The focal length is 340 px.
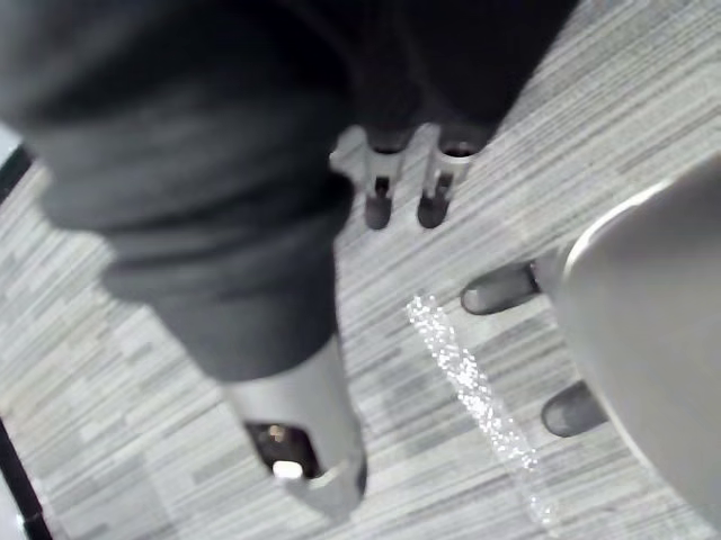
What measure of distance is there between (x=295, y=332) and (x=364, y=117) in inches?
2.10

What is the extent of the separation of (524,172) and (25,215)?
1.209 metres

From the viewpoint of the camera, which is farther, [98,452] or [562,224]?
[98,452]

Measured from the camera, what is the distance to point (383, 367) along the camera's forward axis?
2.011ft

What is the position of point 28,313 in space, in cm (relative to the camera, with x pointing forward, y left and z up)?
(91.1, 88.1, -8.9)

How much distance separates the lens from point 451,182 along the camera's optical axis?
0.139 m

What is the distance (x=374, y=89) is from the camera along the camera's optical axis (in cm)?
6.8

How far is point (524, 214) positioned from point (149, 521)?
1061 mm

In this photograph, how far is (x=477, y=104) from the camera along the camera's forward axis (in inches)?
2.85

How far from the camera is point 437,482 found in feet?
1.930

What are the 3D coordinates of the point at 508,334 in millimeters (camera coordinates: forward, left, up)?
(547, -255, -87)

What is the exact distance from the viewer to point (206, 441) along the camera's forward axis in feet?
2.431

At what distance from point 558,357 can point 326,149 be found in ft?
1.953

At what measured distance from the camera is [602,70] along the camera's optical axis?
1.642 feet

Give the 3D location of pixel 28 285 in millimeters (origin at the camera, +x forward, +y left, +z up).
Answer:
(906, 876, -12)

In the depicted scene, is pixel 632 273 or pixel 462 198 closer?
pixel 632 273

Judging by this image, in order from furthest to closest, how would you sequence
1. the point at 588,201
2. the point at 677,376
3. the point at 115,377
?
the point at 115,377, the point at 588,201, the point at 677,376

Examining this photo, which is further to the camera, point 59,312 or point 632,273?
point 59,312

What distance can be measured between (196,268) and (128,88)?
20mm

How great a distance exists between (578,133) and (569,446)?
483mm

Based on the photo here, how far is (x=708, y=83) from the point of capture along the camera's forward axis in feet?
1.511

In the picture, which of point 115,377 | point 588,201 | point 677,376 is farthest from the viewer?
point 115,377

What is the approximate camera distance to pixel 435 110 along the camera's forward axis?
0.075 metres
